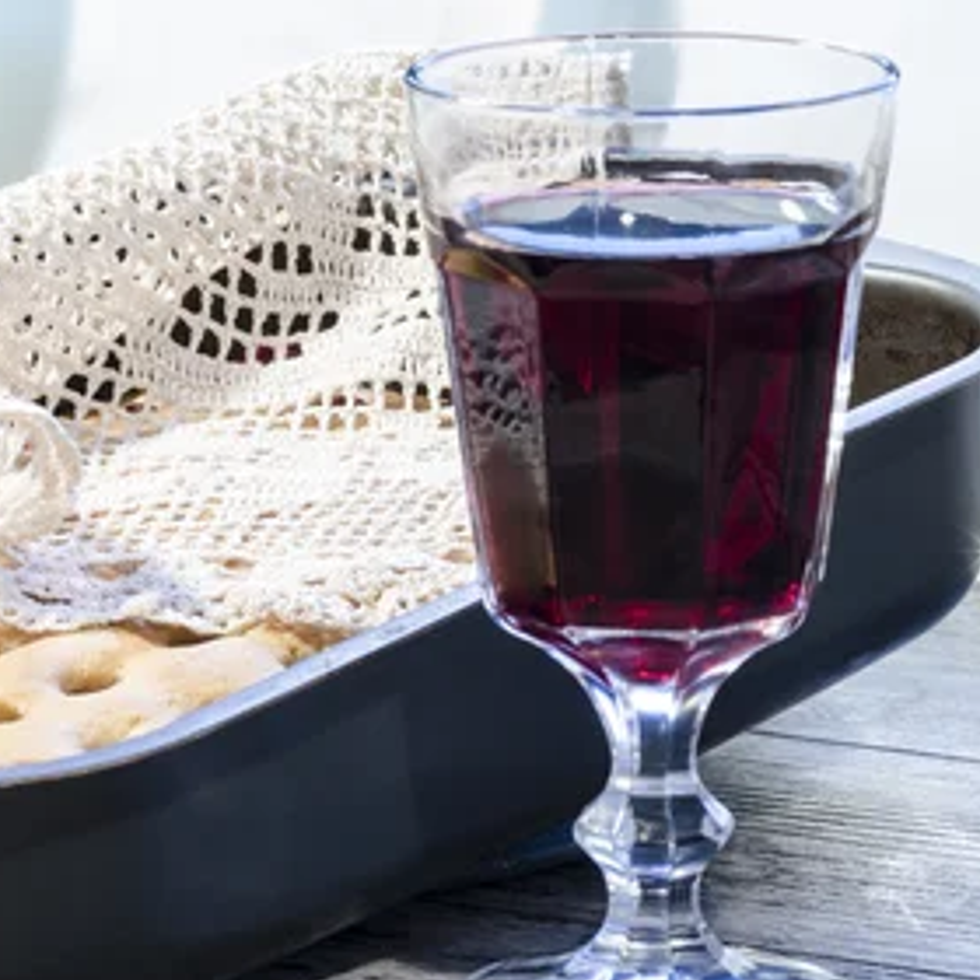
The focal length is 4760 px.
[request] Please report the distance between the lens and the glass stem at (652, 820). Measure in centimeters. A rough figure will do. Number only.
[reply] 77
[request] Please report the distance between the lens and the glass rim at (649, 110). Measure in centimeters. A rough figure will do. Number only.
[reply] 73
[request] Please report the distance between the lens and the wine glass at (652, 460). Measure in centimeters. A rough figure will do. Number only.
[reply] 74
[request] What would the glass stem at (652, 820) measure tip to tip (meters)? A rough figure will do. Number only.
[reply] 0.05
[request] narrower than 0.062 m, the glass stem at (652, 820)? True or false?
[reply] True
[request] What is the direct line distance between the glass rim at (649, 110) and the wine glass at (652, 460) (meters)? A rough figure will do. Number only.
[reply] 0.05
